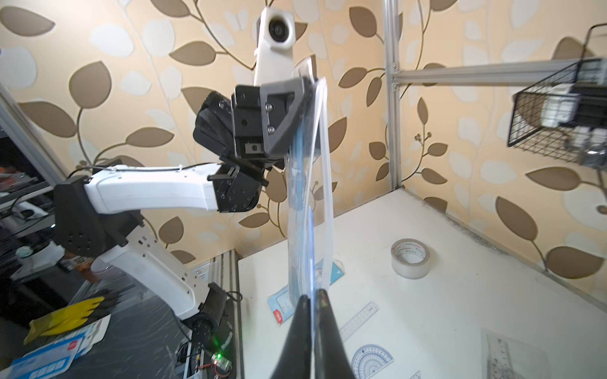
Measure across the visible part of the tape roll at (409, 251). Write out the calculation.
Physical size ≈ 10.2 cm
Edge pixels: (410, 238), (410, 278)
Size in the image = 278 − 238 = 40 px
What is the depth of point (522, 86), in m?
0.45
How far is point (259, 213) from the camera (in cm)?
81.0
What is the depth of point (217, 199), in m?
0.32
